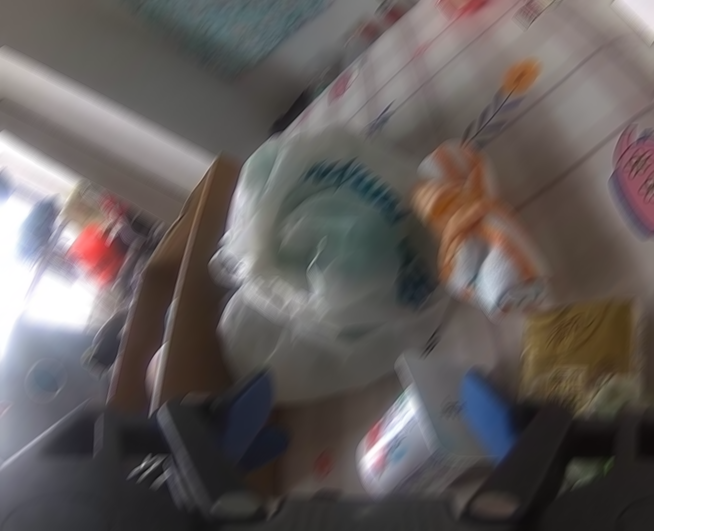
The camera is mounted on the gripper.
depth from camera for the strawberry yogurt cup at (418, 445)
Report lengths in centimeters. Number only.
18.5

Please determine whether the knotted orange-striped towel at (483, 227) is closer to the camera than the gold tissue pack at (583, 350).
no

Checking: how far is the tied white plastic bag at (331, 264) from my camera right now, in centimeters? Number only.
28.0

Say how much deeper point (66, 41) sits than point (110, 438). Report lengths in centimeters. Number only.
142.1

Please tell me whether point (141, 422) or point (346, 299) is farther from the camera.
point (346, 299)

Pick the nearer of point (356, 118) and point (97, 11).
point (356, 118)

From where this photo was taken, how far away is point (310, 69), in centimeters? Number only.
197.8

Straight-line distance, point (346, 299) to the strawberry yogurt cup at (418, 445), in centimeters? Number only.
10.9

